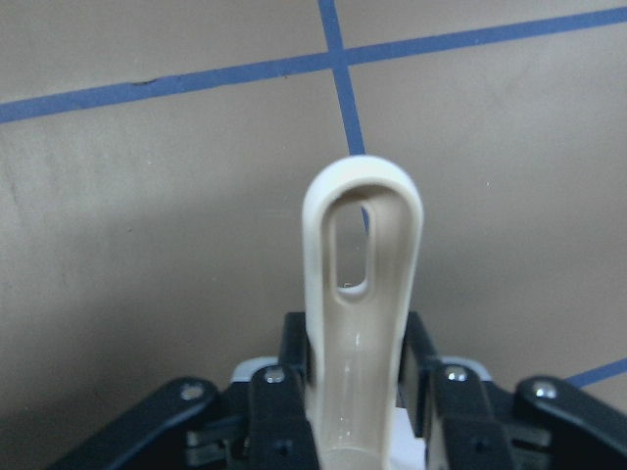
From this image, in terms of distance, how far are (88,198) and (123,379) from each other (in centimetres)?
10.1

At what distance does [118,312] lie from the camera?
248 mm

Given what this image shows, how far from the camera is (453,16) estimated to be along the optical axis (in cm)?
28.0

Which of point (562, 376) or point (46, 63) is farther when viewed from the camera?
point (562, 376)

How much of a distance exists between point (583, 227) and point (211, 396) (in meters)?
0.28

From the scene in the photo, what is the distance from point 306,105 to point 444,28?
10.0 cm

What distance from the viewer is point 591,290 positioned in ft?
0.99

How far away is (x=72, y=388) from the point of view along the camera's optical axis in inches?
9.63

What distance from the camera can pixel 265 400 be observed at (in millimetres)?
97

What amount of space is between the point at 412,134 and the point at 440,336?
0.413ft

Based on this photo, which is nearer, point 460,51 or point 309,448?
point 309,448

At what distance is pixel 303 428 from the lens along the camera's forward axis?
87 mm

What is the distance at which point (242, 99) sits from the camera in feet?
0.85

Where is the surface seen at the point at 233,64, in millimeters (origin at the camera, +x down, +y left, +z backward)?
(-96, 48, -257)

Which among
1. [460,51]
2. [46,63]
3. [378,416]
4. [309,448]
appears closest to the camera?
[309,448]

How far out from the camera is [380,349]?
15.4cm

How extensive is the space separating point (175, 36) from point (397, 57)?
0.13 m

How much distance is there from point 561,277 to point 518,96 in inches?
4.77

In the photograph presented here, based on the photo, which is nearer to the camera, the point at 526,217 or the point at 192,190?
the point at 192,190

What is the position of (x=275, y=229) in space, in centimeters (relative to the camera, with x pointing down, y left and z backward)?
(-0.2, 2.4, -26.3)

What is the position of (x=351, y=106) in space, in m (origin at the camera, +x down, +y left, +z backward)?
(-0.076, -0.020, -0.269)

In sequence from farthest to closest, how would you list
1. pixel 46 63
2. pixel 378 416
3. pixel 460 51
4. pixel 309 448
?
pixel 460 51 > pixel 46 63 > pixel 378 416 > pixel 309 448

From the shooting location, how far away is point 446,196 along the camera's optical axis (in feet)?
0.92
